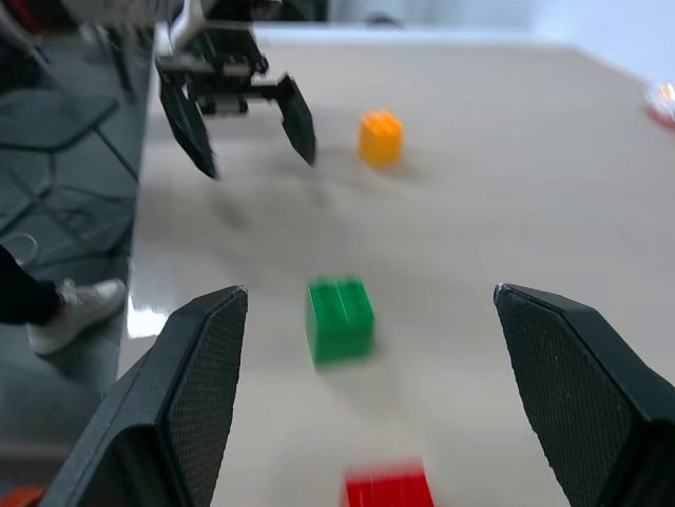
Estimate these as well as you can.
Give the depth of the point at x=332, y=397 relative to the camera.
About 21.4 centimeters.
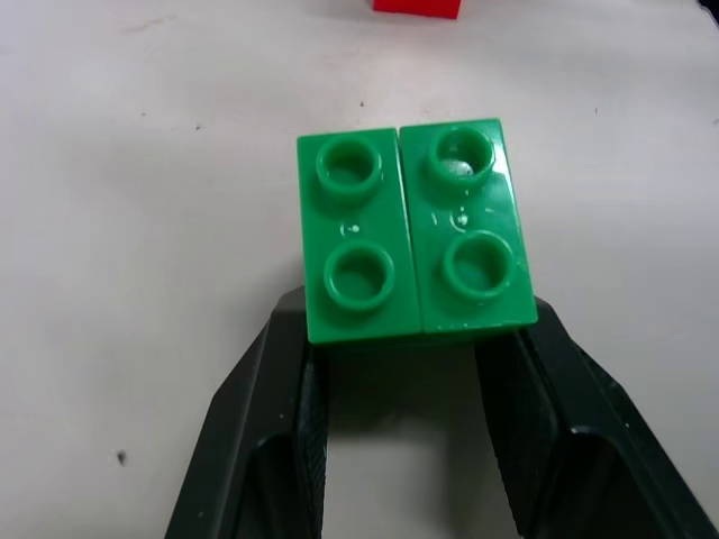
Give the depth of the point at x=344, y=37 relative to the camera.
About 15.1 centimeters.
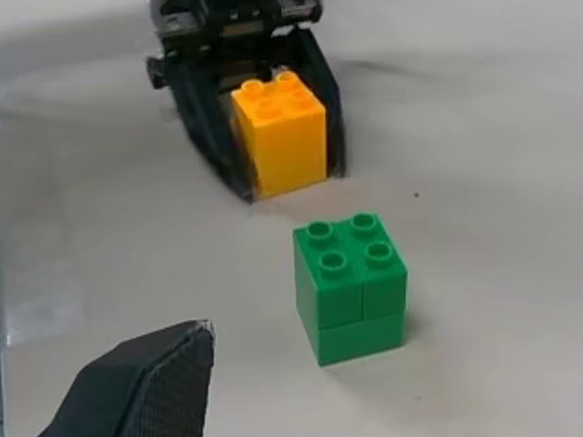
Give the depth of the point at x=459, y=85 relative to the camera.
About 37.8 centimeters.
